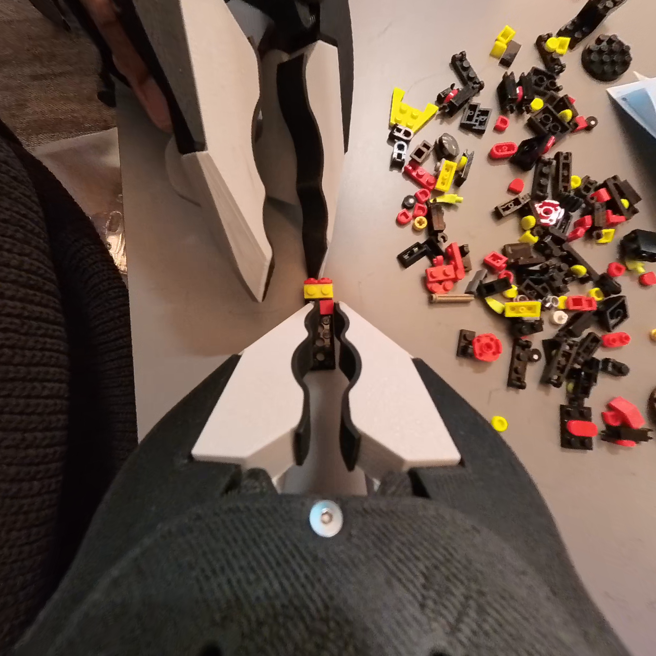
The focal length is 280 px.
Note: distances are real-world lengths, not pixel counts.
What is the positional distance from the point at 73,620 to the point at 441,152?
0.229 metres

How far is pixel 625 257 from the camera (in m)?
0.174

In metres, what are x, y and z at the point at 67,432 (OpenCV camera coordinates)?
(-0.125, 0.050, 0.132)

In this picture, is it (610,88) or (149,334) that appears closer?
(149,334)

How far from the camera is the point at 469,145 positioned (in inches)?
7.04

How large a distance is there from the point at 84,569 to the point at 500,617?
2.62 inches

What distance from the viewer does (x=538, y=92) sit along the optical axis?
0.601 ft

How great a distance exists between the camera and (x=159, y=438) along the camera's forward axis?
0.068 metres

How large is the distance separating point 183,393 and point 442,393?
136 millimetres

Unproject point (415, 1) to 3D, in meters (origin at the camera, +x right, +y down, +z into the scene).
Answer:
(0.060, -0.225, 0.189)

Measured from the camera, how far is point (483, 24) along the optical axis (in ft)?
0.621

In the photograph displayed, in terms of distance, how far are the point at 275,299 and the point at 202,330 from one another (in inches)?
1.77

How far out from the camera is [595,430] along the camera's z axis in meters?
0.154

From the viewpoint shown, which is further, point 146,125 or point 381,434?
point 146,125

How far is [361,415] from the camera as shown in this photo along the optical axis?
0.243 ft

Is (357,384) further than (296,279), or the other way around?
(296,279)

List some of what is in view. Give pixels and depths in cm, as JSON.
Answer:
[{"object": "blue-white booklet", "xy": [635, 103], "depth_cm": 18.2}, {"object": "dark knit sleeve", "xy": [53, 319], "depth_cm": 12.5}, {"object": "black plate", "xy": [324, 342], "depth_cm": 15.7}]

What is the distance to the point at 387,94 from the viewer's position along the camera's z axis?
180 millimetres
